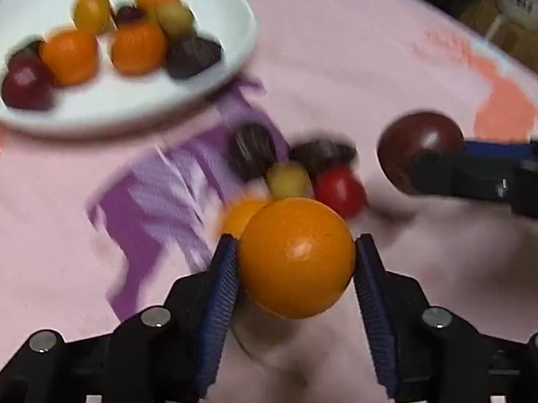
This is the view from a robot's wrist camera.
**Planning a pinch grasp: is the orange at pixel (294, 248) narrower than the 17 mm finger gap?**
no

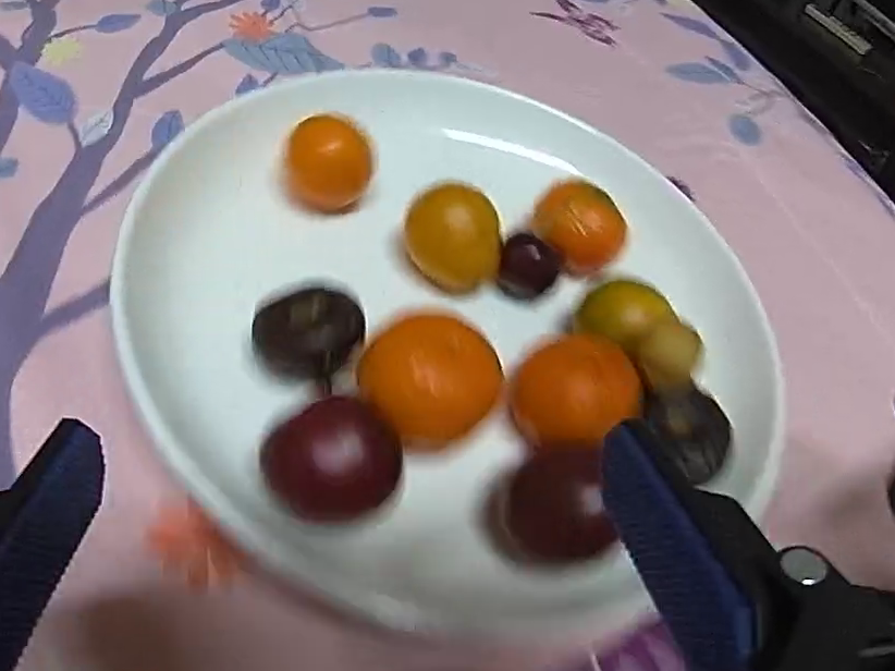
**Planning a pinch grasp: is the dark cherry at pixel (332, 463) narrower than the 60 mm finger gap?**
yes

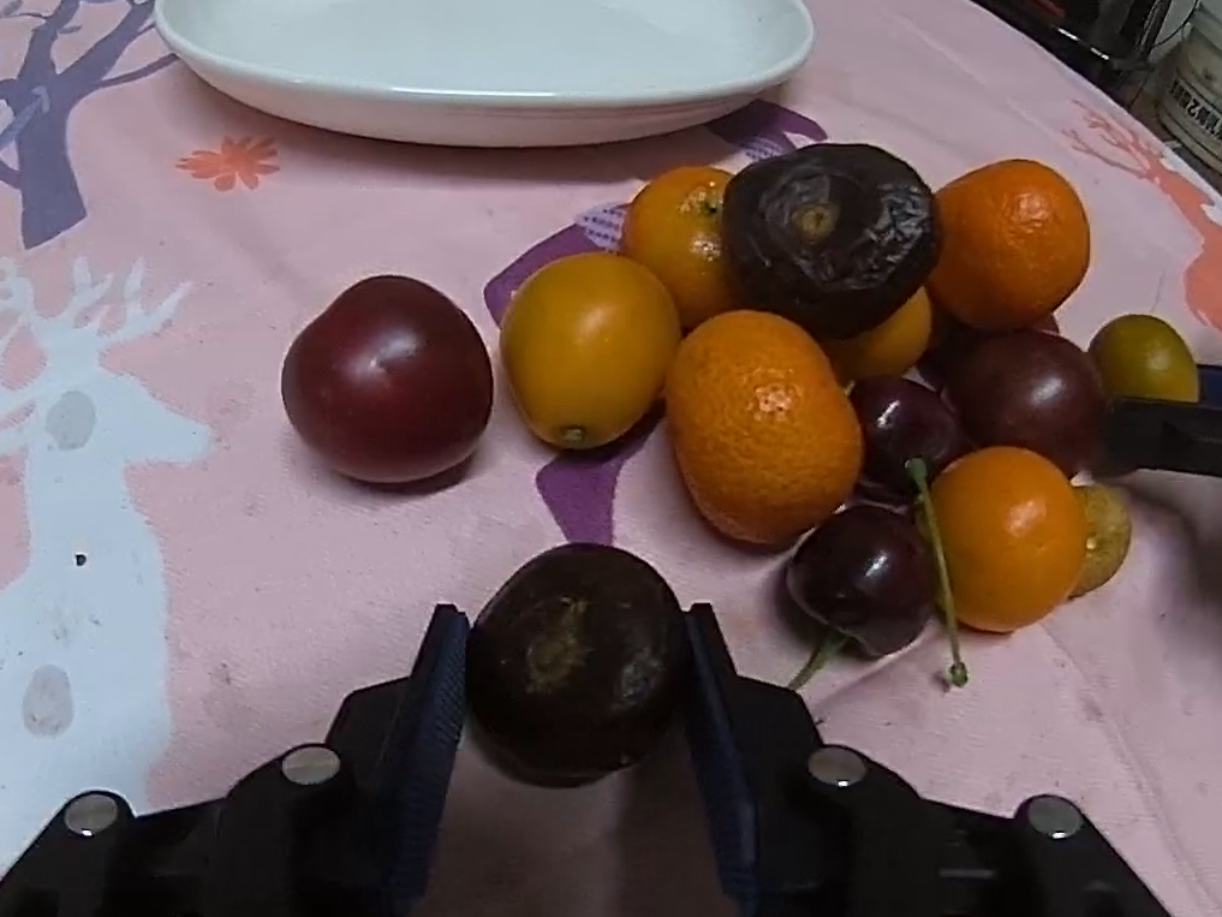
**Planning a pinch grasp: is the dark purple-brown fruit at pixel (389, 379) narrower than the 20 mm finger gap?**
no

